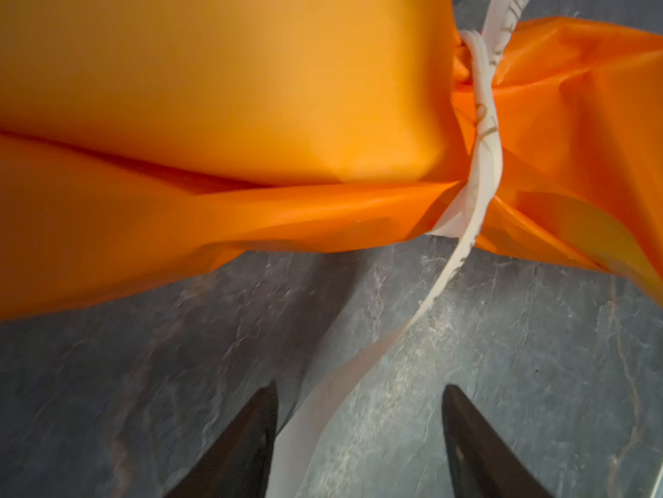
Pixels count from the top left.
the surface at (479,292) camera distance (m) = 0.171
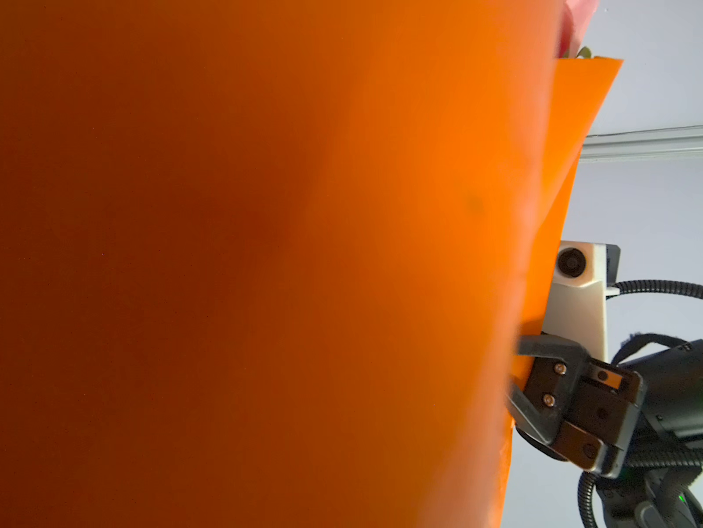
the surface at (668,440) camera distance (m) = 0.218
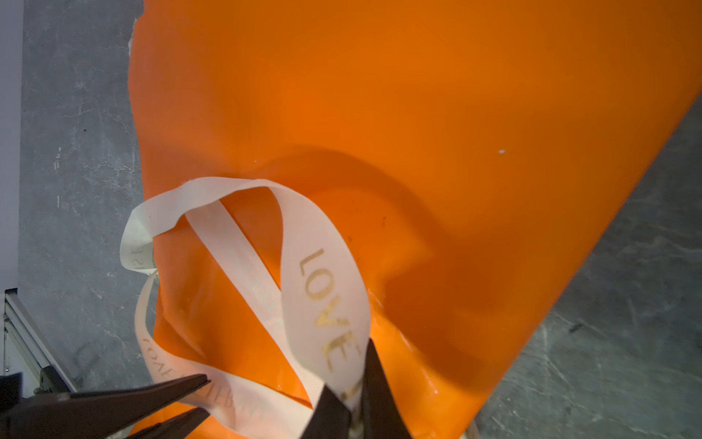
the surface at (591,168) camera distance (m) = 0.076
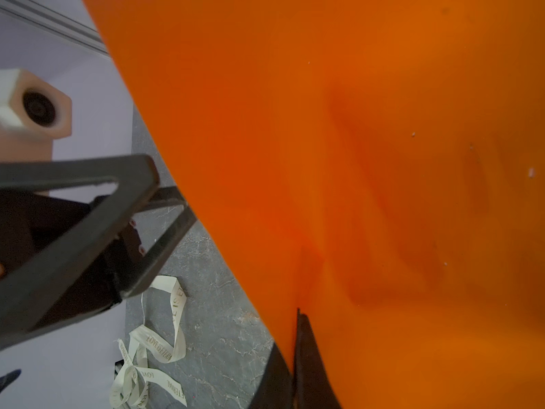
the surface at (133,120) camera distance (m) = 0.594
